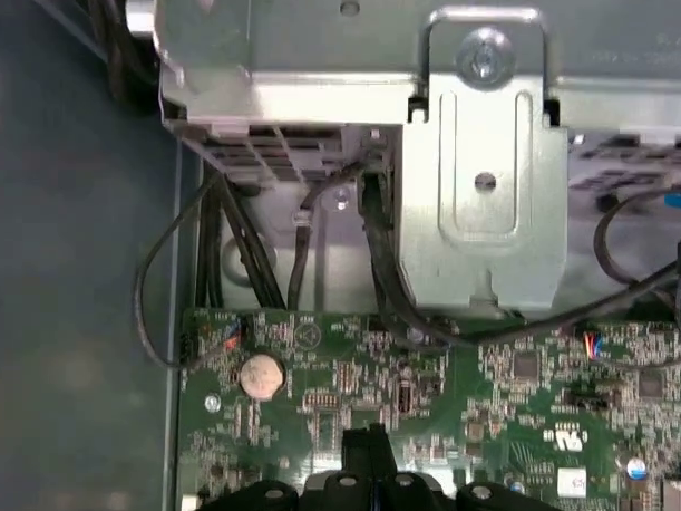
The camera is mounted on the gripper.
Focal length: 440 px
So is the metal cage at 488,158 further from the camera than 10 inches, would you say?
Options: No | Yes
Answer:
No
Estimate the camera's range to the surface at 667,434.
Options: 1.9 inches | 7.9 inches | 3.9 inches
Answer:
7.9 inches
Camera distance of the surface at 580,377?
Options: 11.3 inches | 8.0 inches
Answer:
8.0 inches
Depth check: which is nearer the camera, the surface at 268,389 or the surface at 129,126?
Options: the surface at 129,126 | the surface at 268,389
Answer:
the surface at 129,126
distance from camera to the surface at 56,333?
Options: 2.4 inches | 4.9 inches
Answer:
4.9 inches
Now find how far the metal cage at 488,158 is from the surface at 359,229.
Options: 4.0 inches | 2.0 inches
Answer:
4.0 inches
